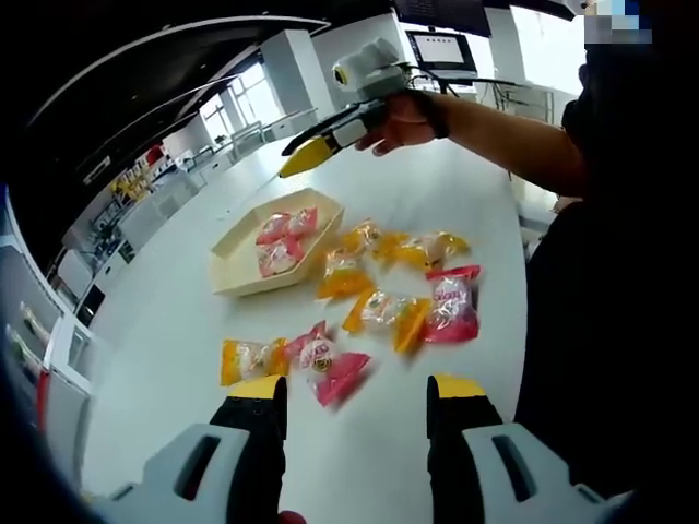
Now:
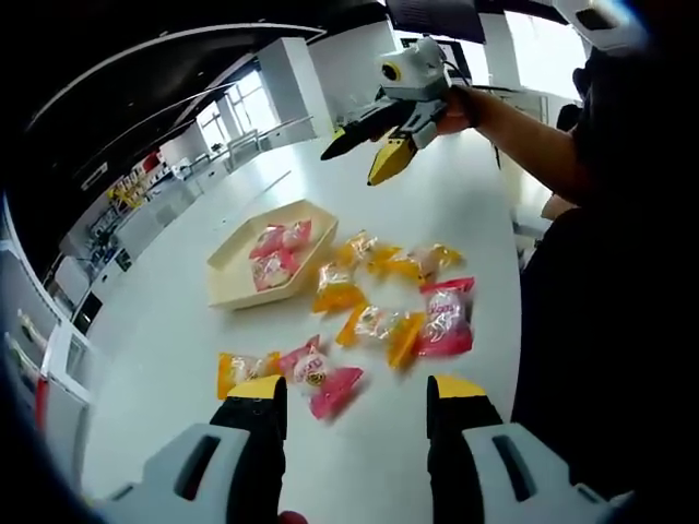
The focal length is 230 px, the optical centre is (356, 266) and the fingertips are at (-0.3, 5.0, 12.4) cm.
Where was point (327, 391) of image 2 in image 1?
[333, 377]
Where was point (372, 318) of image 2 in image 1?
[379, 304]
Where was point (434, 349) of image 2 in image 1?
[440, 336]
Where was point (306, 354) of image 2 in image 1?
[313, 340]
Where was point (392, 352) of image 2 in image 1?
[398, 338]
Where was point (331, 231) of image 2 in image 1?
[337, 219]
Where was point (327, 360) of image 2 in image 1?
[333, 346]
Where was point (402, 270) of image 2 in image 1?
[408, 257]
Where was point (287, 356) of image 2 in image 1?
[293, 342]
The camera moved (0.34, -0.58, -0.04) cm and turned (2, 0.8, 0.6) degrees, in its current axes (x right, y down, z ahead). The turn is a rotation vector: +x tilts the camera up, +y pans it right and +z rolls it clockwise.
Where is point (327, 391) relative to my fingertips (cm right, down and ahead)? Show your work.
Match in image 1: (333, 377)
Lens distortion: too large to triangulate
Estimated depth ≈ 14.8 cm
Right of the camera ≈ -2.1 cm
Down from the camera ≈ 9.0 cm
From the fingertips = (right, down, depth) - fingertips = (-2.1, 9.0, 14.8) - (-0.3, 5.0, 12.4) = (-1.8, 4.0, 2.4) cm
Would closing now pinch that exact spot? no
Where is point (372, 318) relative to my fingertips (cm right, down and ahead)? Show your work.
Match in image 1: (379, 304)
Lens distortion: small
With the camera's turn undone = (379, 304) rotated by (-2, -0.8, -0.6) degrees = (376, 312)
Parallax in y = 312 - 318 = -6 px, too small to triangulate
Estimated depth ≈ 18.3 cm
Right of the camera = (x - centre x) × depth / focal length = (372 - 356) × 18.3 / 230 = 1.3 cm
Down from the camera = (y - centre y) × depth / focal length = (318 - 266) × 18.3 / 230 = 4.1 cm
From the fingertips = (right, down, depth) - fingertips = (1.3, 4.1, 18.3) - (-0.3, 5.0, 12.4) = (1.6, -0.9, 5.9) cm
Would closing now pinch that exact spot? no
